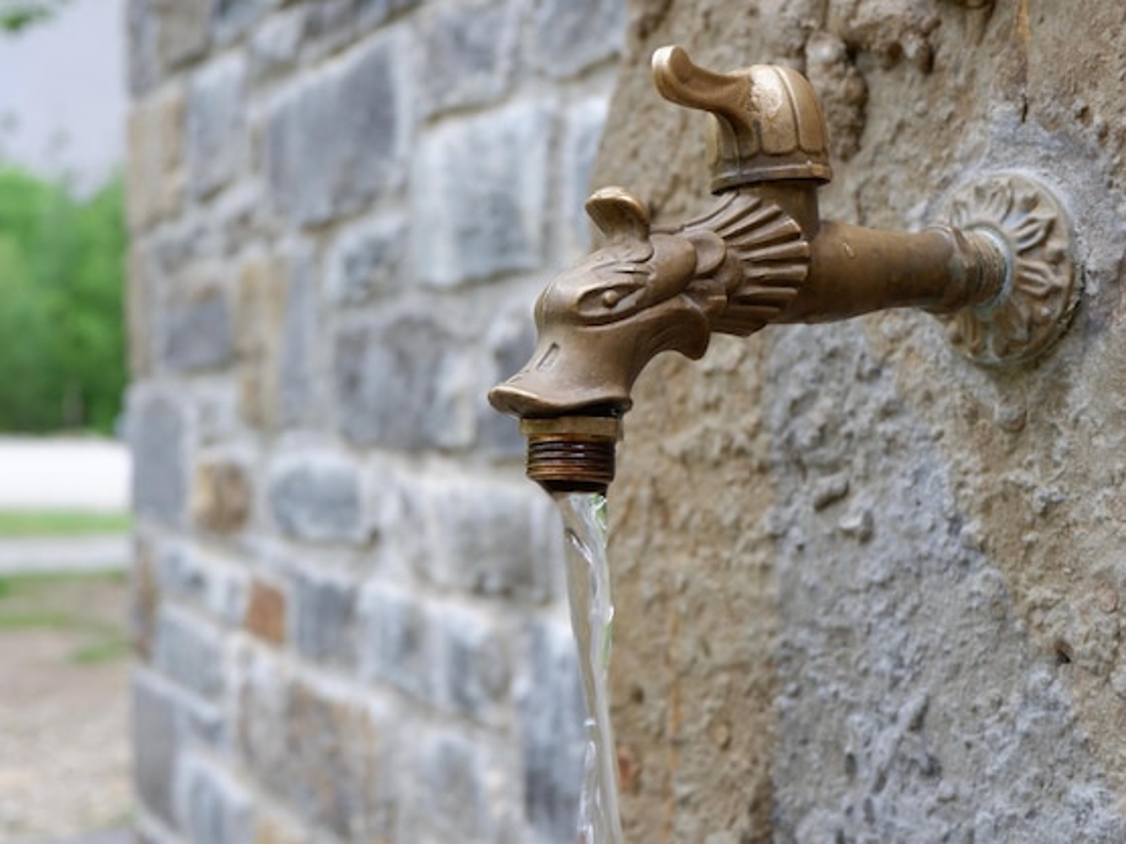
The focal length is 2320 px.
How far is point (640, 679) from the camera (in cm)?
75.1
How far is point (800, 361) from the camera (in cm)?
68.9
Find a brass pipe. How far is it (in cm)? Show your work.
Pixel: (768, 270)
Edge pixels: (489, 395), (1056, 201)
Span in pixels = sqrt((1056 - 489)**2 + (395 - 201)**2) = 599 px
True span ~ 14.6 cm
Depth = focal length * true span / span in pixels = 2320 * 14.6 / 599 = 56.5 cm
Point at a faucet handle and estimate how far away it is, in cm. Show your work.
Pixel: (750, 120)
Edge pixels: (653, 59), (829, 166)
Span in pixels = sqrt((829 - 653)**2 + (166 - 59)**2) = 206 px
True span ~ 5.0 cm
Depth = focal length * true span / span in pixels = 2320 * 5.0 / 206 = 56.3 cm
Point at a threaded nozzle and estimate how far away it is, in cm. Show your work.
Pixel: (572, 452)
Edge pixels: (527, 450), (614, 454)
Span in pixels = sqrt((614 - 527)**2 + (454 - 450)**2) = 87 px
True span ~ 2.0 cm
Depth = focal length * true span / span in pixels = 2320 * 2.0 / 87 = 53.3 cm
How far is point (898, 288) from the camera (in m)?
0.578
